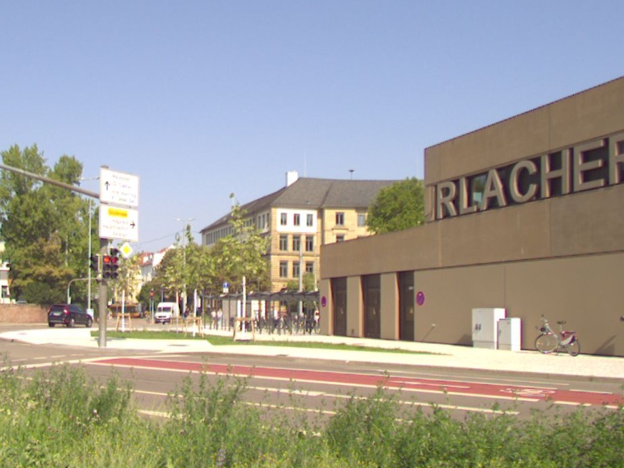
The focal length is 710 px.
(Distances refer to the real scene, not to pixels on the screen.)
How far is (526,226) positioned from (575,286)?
2769mm

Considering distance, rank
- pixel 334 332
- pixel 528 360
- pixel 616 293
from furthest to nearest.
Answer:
1. pixel 334 332
2. pixel 616 293
3. pixel 528 360

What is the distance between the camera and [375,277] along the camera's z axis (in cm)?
3343

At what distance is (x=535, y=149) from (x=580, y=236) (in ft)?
10.6

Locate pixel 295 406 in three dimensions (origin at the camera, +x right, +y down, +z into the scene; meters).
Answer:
(-0.26, 2.49, 10.68)

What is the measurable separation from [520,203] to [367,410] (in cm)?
1657

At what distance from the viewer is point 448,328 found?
2809cm

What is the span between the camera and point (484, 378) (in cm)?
1630

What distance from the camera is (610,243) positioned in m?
22.1

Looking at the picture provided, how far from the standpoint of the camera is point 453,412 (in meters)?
10.7

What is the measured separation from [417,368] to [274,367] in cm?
352

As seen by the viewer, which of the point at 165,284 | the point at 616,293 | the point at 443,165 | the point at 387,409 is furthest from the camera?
the point at 165,284

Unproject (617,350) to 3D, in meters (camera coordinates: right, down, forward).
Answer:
(8.09, 3.15, 21.69)

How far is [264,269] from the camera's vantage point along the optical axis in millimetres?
28168

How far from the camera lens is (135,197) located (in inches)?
994

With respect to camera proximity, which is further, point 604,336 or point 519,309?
point 519,309

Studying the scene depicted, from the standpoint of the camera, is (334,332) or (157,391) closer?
(157,391)

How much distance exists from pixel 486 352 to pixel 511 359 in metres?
3.75

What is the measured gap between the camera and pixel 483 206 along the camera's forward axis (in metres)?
26.9

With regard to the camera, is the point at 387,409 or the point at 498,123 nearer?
the point at 387,409

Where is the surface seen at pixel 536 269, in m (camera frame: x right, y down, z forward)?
(6.79, 1.13, 24.53)

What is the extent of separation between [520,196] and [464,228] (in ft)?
9.80

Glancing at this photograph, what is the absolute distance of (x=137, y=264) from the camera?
39.6 metres
